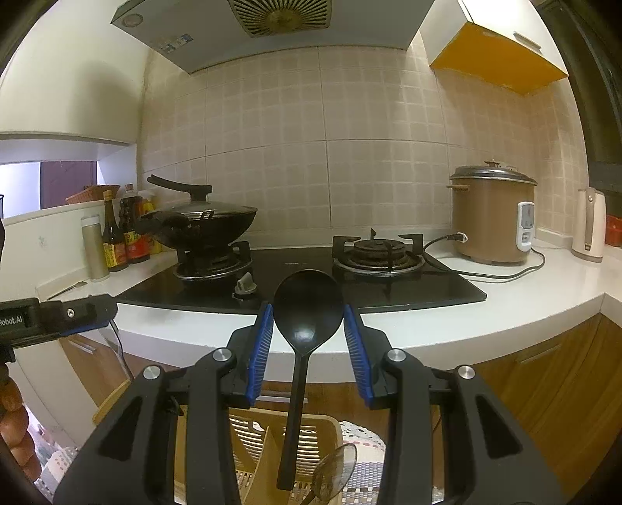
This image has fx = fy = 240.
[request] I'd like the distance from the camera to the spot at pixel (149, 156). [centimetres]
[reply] Roughly 81.0 cm from the viewpoint.
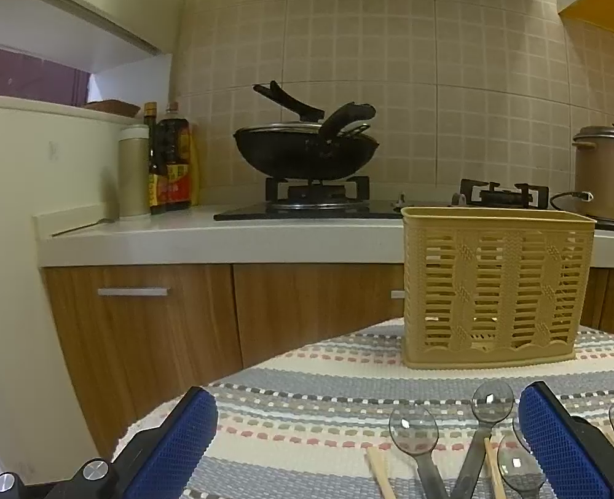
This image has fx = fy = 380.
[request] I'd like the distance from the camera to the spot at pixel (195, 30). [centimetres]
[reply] Roughly 105.5 cm from the viewpoint.
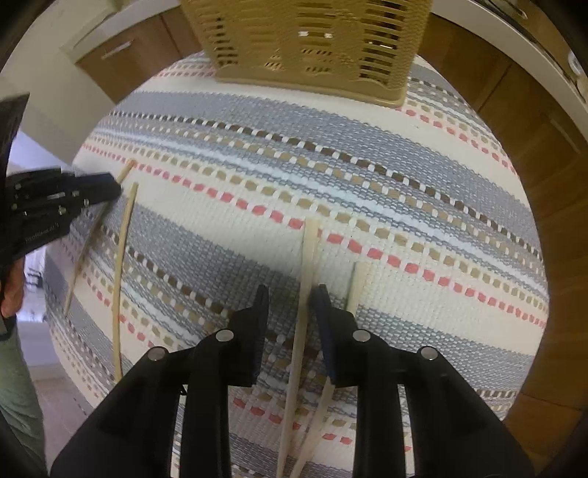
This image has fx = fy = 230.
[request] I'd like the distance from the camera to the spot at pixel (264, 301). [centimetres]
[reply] Roughly 11.1 cm from the viewpoint.
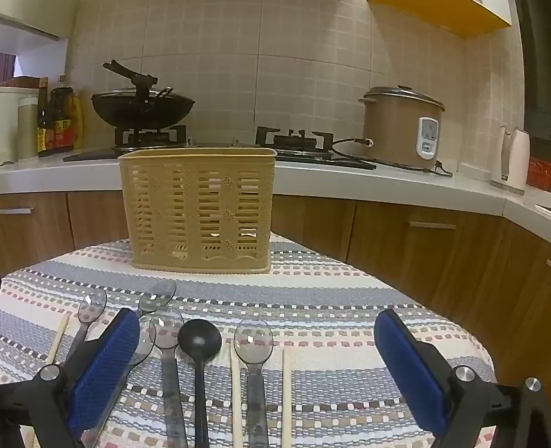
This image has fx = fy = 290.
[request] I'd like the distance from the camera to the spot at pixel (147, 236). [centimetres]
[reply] Roughly 33.4 cm from the viewpoint.
